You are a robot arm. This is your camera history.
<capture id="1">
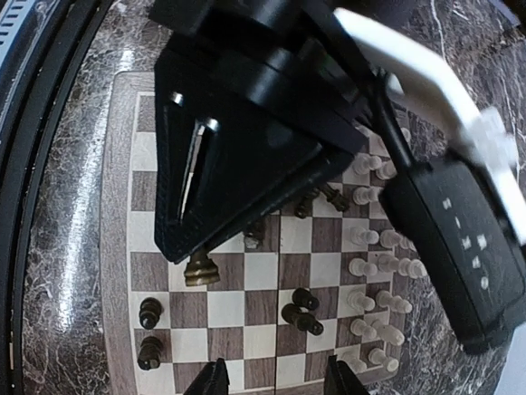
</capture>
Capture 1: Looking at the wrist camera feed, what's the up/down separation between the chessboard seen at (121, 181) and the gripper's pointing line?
20 mm up
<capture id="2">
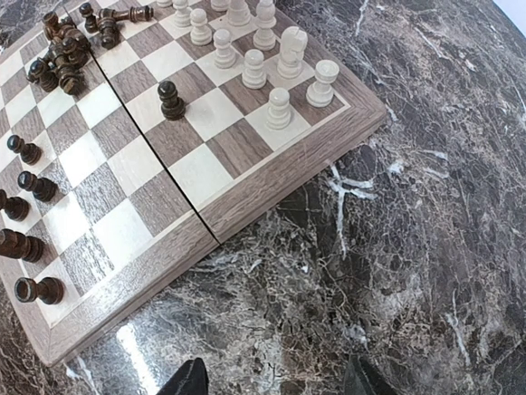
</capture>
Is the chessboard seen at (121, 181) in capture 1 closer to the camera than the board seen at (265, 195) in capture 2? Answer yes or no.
No
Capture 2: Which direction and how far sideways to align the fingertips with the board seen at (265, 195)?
6 mm left
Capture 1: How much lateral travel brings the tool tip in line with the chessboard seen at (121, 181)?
117 mm left
